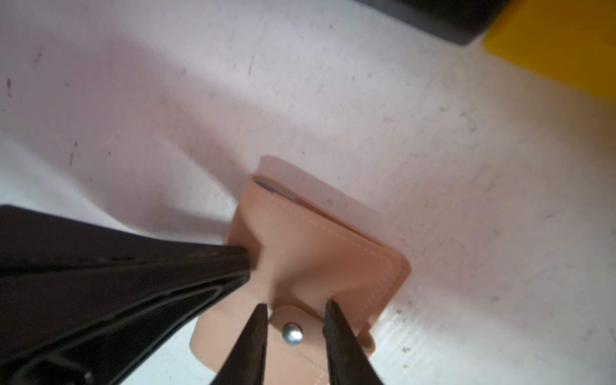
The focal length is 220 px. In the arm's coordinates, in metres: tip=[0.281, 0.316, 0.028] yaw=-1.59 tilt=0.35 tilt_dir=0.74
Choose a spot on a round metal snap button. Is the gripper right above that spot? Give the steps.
Round metal snap button: pixel (292, 333)
Where the gripper would land: (303, 302)
Offset right in the image ≈ -0.004 m
Offset up in the image ≈ -0.010 m
Image right, in the arm's axes = (cos(yaw), sin(yaw)) = (cos(-1.59), sin(-1.59)) = (-0.019, -1.000)
Image up, in the arm's axes = (-sin(yaw), cos(yaw)) = (1.000, -0.019)
Move = offset right × image right + offset up × image up = -0.004 × (-0.019, -1.000) + (-0.010) × (1.000, -0.019) = (-0.010, 0.004) m
Goal = tip + move = (0.281, 0.316) + (-0.010, 0.004) = (0.271, 0.320) m
Length of the move = √((-0.010)² + 0.004²) = 0.011 m
Lined up (within 0.02 m)? 0.011 < 0.02, so yes
